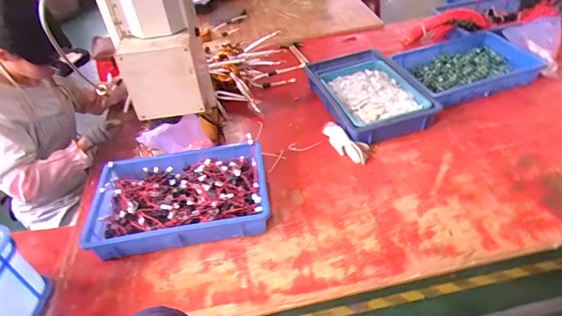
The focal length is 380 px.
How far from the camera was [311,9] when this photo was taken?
2.019 metres

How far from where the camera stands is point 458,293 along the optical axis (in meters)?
1.525

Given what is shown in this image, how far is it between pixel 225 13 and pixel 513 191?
1.681 meters

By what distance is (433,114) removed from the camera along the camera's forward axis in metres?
1.121

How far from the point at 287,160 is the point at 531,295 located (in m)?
1.109

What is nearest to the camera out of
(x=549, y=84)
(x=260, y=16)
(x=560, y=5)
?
(x=549, y=84)

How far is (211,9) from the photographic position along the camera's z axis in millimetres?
2030

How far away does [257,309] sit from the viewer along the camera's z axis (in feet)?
2.544

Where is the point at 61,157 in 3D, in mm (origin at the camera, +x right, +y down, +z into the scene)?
(-640, -3, 1097)

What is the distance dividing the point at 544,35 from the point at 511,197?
0.664 meters

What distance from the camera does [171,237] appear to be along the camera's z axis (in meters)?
0.888

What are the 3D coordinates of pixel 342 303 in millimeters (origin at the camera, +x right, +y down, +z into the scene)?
(248, 587, 1512)

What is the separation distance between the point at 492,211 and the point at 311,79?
0.709 metres

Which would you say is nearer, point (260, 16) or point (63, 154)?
point (63, 154)

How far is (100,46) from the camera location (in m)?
2.476

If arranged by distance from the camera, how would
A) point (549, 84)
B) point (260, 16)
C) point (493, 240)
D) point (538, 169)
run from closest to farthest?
1. point (493, 240)
2. point (538, 169)
3. point (549, 84)
4. point (260, 16)

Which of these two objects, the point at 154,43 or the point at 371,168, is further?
the point at 371,168

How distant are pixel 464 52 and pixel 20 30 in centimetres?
142.4

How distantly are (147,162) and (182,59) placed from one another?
0.329 metres

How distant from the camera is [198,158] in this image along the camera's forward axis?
1.062 m

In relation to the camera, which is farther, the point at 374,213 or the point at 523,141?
the point at 523,141

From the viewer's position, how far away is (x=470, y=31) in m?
1.420

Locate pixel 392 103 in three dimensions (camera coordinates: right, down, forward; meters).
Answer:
(0.346, -0.170, 1.169)
